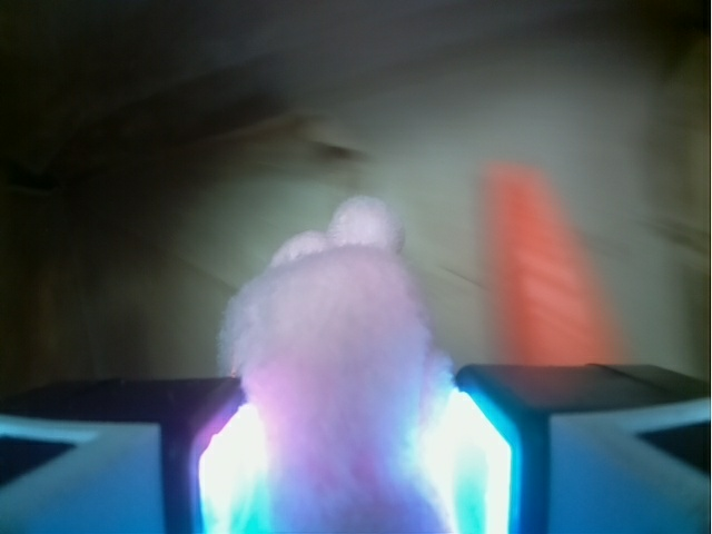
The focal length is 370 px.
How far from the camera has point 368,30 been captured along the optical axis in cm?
10.7

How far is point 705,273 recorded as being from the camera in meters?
0.107

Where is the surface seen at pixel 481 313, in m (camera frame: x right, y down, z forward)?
(0.044, 0.013, 0.112)

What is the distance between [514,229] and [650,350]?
0.059 metres

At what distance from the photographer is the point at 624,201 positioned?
0.111 meters

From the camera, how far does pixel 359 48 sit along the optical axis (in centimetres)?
11.1

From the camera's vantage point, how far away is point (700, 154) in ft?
0.348

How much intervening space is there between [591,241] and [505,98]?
0.053 meters

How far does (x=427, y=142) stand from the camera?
0.383 feet

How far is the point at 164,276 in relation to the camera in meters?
0.121

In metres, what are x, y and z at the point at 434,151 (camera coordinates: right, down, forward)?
(0.031, -0.039, 0.116)

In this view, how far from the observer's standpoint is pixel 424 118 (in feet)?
0.383

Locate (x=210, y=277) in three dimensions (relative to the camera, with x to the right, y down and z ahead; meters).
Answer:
(-0.042, 0.002, 0.120)

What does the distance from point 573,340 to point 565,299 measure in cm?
1.3

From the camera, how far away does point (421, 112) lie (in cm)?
11.7

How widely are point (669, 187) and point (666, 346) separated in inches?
2.02

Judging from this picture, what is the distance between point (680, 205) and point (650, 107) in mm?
34

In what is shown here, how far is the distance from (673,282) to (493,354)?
6.4 cm
